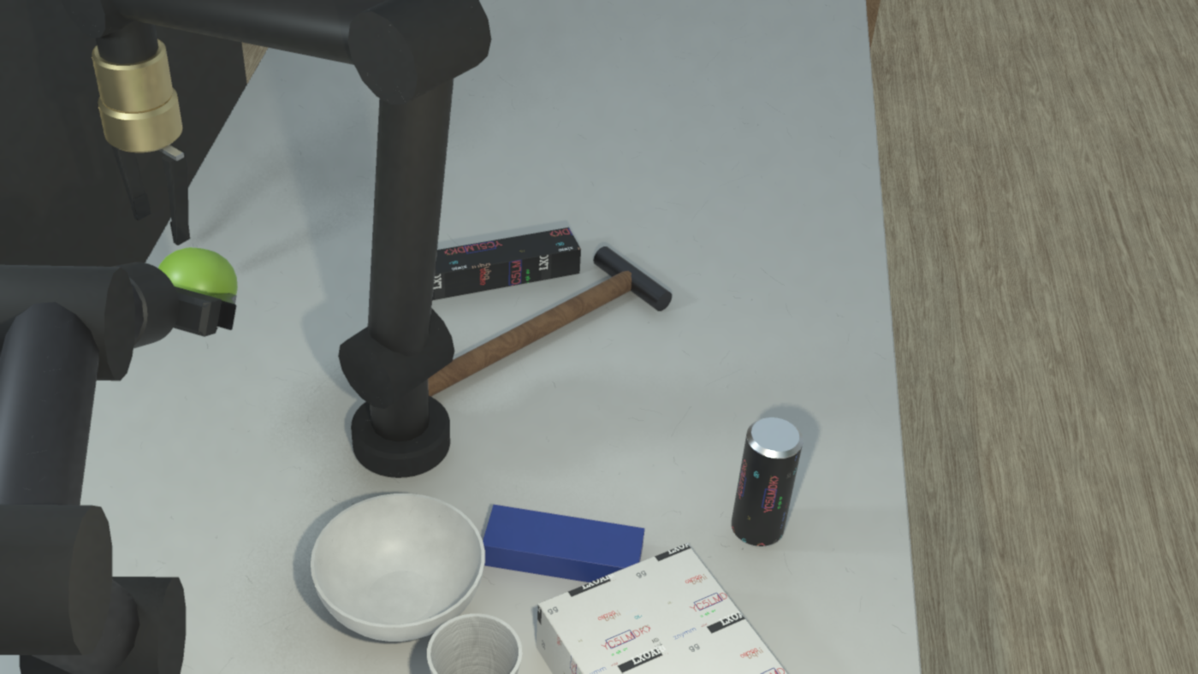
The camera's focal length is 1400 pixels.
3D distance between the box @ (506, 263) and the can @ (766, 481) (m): 0.5
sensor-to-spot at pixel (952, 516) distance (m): 2.4
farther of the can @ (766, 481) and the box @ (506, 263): box
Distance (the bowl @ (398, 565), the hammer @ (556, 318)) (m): 0.4
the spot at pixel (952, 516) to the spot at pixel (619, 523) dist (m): 1.2
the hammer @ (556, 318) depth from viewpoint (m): 1.6
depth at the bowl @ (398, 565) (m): 1.3
